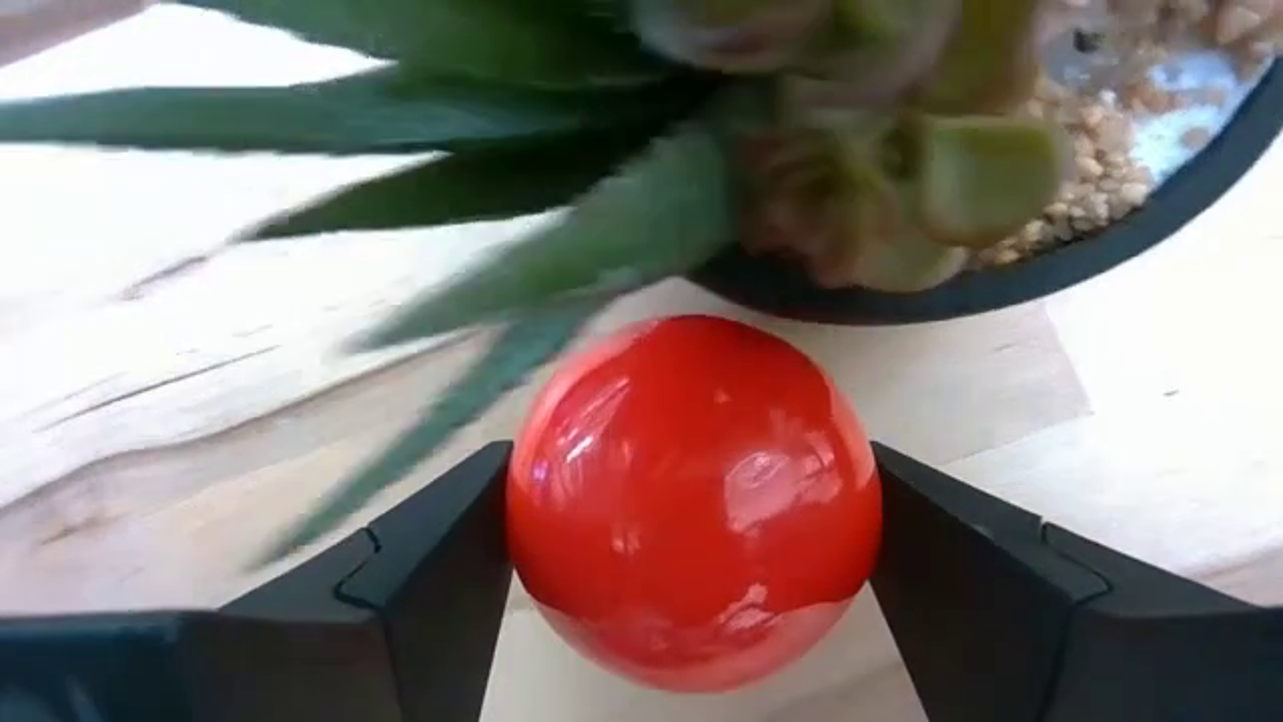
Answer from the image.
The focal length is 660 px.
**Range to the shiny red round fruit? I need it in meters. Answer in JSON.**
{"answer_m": 0.080}

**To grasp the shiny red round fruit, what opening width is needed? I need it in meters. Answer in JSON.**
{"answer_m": 0.051}

